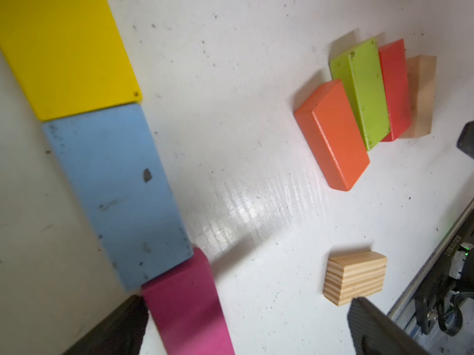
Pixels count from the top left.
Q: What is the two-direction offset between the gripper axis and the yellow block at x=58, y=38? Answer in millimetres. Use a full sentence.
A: To center the yellow block at x=58, y=38 on the tool axis, the gripper moves 55 mm left and 97 mm up.
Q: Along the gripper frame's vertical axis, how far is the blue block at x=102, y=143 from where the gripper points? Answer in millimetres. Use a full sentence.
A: The TCP, moving up or down in the gripper frame to center on the blue block at x=102, y=143, needs to go 69 mm up.
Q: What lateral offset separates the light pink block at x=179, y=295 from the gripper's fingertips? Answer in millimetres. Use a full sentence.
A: Taken left-right from the claw, the light pink block at x=179, y=295 is located 30 mm left.
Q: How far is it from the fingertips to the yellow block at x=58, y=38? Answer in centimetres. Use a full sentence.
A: From the end effector fingertips to the yellow block at x=58, y=38 it is 11 cm.
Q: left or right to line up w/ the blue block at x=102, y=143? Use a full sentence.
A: With the gripper as reference, the blue block at x=102, y=143 sits to the left.
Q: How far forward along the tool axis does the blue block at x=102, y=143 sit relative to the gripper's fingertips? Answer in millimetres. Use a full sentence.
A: Counting only the direction the gripper points, the blue block at x=102, y=143 is ahead of the jaw tips by 6 mm.
